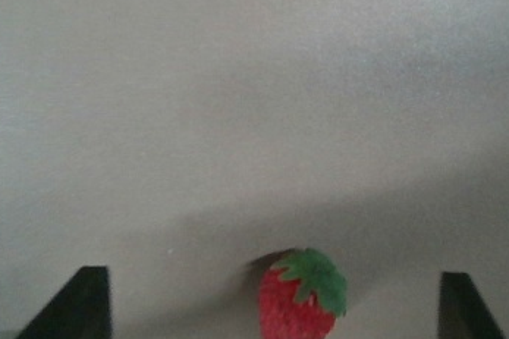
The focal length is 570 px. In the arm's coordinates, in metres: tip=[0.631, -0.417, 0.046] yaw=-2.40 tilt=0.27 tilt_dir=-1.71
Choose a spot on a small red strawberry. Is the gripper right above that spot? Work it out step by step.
Small red strawberry: at (301, 297)
Spot straight below the gripper: (259, 273)
Error right in the image ≈ 0.013 m
Error up in the image ≈ -0.007 m
Image right, in the arm's axes = (cos(yaw), sin(yaw)) = (cos(-2.40), sin(-2.40)) = (-0.737, -0.675)
Image up, in the arm's axes = (-sin(yaw), cos(yaw)) = (0.675, -0.737)
Move = error right × image right + error up × image up = 0.013 × (-0.737, -0.675) + (-0.007) × (0.675, -0.737) = (-0.014, -0.004) m
Goal = tip + move = (0.631, -0.417) + (-0.014, -0.004) = (0.617, -0.421) m
Distance to move = √((-0.014)² + (-0.004)²) = 0.015 m
Lined up (within 0.02 m)? 0.015 < 0.02, so yes
